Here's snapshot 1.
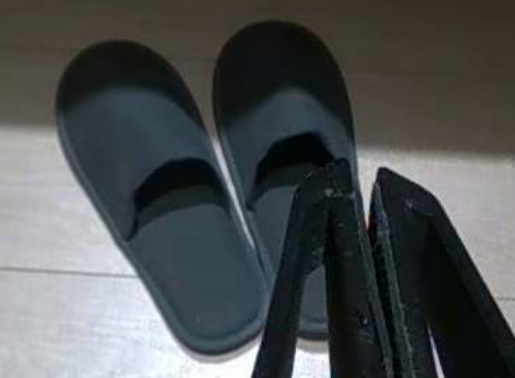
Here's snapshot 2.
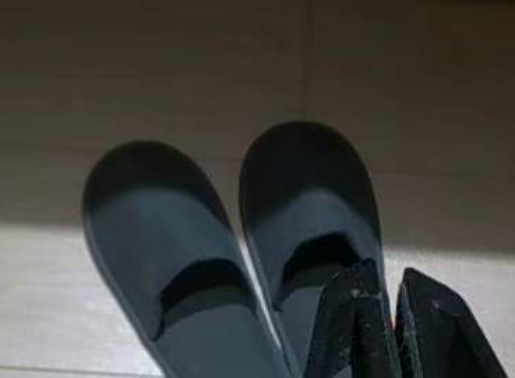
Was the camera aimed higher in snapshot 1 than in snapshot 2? No
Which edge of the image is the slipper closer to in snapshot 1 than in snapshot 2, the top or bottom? Top
